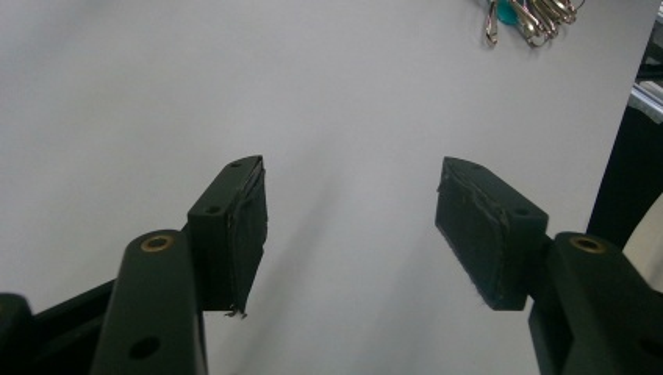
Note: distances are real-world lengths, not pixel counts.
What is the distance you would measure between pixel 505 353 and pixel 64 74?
254 millimetres

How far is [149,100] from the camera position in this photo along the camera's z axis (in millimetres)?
167

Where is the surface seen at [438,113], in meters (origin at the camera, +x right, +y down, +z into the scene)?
(0.062, -0.043, 0.196)

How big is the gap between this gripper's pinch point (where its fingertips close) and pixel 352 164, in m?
0.070

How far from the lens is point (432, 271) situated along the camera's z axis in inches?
6.65

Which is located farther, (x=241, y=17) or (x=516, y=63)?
(x=516, y=63)

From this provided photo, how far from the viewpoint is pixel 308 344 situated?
149mm

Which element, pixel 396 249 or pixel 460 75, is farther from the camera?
pixel 460 75

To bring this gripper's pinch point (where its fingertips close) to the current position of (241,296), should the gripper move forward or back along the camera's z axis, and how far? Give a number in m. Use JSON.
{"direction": "back", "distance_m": 0.025}

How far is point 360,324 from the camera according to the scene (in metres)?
0.156

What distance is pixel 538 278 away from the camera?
0.077 metres

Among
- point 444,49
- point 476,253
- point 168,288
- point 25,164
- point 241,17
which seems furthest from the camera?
point 444,49

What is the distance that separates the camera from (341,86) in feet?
0.622

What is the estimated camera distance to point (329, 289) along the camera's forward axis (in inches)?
6.20

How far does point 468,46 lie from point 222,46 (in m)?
0.150

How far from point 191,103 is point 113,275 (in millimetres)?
87

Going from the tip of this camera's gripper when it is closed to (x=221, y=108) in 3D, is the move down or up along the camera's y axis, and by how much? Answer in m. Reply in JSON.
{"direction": "up", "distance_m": 0.036}

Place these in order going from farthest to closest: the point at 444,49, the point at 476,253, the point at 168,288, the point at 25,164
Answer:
1. the point at 444,49
2. the point at 25,164
3. the point at 476,253
4. the point at 168,288

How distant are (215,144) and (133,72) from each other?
0.184ft

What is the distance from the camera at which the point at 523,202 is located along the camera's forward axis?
82 mm

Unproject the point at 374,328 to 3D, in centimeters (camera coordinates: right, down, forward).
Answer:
(2.0, 6.5, 15.6)

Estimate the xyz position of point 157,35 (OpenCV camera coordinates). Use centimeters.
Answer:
(-9.2, -8.1, 17.8)

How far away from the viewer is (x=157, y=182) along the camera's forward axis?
0.157m

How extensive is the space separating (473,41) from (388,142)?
0.097 metres

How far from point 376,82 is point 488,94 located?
7.2 cm

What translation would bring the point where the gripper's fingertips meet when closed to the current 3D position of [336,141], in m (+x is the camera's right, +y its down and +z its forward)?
(-0.002, -0.020, 0.072)

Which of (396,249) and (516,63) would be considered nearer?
(396,249)
